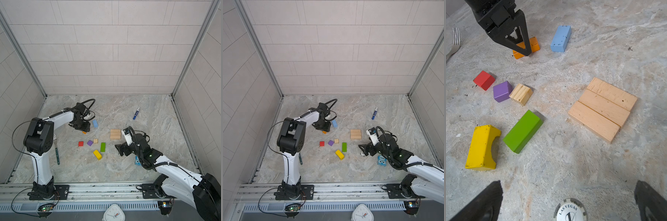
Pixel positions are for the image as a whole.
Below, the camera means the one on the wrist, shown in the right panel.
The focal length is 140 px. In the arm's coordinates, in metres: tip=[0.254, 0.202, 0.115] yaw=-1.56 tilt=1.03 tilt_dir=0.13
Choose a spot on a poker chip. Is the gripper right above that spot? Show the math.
Poker chip: pixel (570, 212)
Where the gripper would land: (581, 195)
Offset right in the picture ≈ -0.014 m
Offset up in the picture ≈ -0.016 m
Picture right, in the arm's axes = (cos(yaw), sin(yaw)) = (cos(-1.56), sin(-1.56)) = (0.011, -1.000)
Picture up, in the arm's axes = (-sin(yaw), cos(yaw)) = (1.000, 0.011)
Move = offset right × picture right + offset up × picture up = -0.014 × (0.011, -1.000) + (-0.016) × (1.000, 0.011) = (-0.016, 0.014) m
Goal = tip + move = (0.254, 0.202) + (-0.016, 0.014) = (0.238, 0.216) m
Length of the move = √((-0.016)² + 0.014²) = 0.021 m
Lined up (within 0.02 m)? 0.021 ≥ 0.02, so no
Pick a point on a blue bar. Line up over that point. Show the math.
Blue bar: pixel (560, 39)
Where the gripper would land: (581, 195)
Offset right in the picture ≈ -0.026 m
Offset up in the picture ≈ 0.266 m
Picture right, in the arm's axes = (cos(yaw), sin(yaw)) = (cos(-1.56), sin(-1.56)) = (0.011, -1.000)
Picture up, in the arm's axes = (-sin(yaw), cos(yaw)) = (1.000, 0.011)
Move = offset right × picture right + offset up × picture up = -0.026 × (0.011, -1.000) + 0.266 × (1.000, 0.011) = (0.266, 0.029) m
Goal = tip + move = (0.254, 0.202) + (0.266, 0.029) = (0.520, 0.231) m
Length of the move = √(0.266² + 0.029²) = 0.268 m
Lined up before moving (within 0.02 m)? 0.268 ≥ 0.02, so no
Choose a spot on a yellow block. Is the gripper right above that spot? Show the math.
Yellow block: pixel (481, 147)
Where the gripper would land: (581, 195)
Offset right in the picture ≈ -0.139 m
Offset up in the picture ≈ 0.059 m
Picture right, in the arm's axes = (cos(yaw), sin(yaw)) = (cos(-1.56), sin(-1.56)) = (0.011, -1.000)
Picture up, in the arm's axes = (-sin(yaw), cos(yaw)) = (1.000, 0.011)
Move = offset right × picture right + offset up × picture up = -0.139 × (0.011, -1.000) + 0.059 × (1.000, 0.011) = (0.057, 0.140) m
Goal = tip + move = (0.254, 0.202) + (0.057, 0.140) = (0.311, 0.342) m
Length of the move = √(0.057² + 0.140²) = 0.151 m
Lined up (within 0.02 m)? 0.151 ≥ 0.02, so no
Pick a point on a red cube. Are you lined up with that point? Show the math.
Red cube: pixel (483, 79)
Where the gripper would land: (581, 195)
Offset right in the picture ≈ -0.186 m
Offset up in the picture ≈ 0.195 m
Picture right, in the arm's axes = (cos(yaw), sin(yaw)) = (cos(-1.56), sin(-1.56)) = (0.011, -1.000)
Picture up, in the arm's axes = (-sin(yaw), cos(yaw)) = (1.000, 0.011)
Move = offset right × picture right + offset up × picture up = -0.186 × (0.011, -1.000) + 0.195 × (1.000, 0.011) = (0.193, 0.188) m
Goal = tip + move = (0.254, 0.202) + (0.193, 0.188) = (0.447, 0.390) m
Length of the move = √(0.193² + 0.188²) = 0.269 m
Lined up (within 0.02 m)? 0.269 ≥ 0.02, so no
